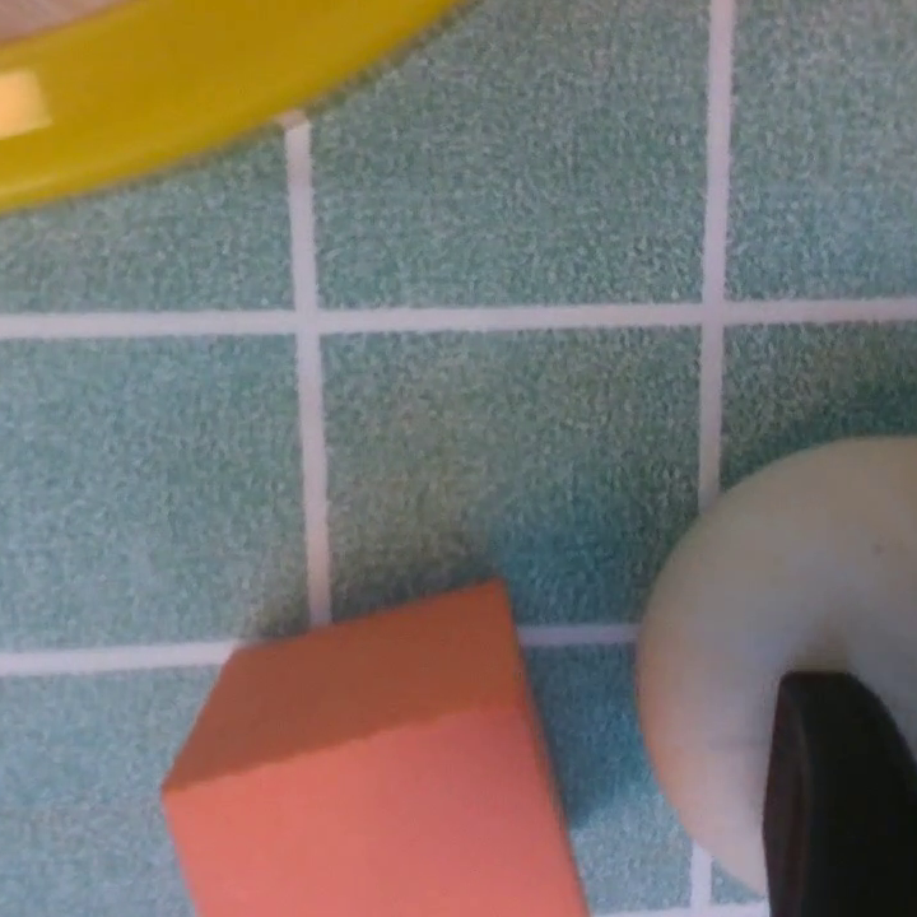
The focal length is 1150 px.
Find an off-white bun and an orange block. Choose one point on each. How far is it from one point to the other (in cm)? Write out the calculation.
Off-white bun: at (888, 564), depth ≈ 11.6 cm
Orange block: at (362, 791), depth ≈ 10.8 cm
Offset across the image ≈ 5.6 cm
Depth offset = 11.6 - 10.8 = 0.8 cm
Straight-line distance = √(offset across the image² + depth offset²) = √(5.6² + 0.8²) = 5.7 cm
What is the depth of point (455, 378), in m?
0.139
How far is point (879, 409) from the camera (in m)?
0.142
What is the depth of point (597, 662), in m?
0.145
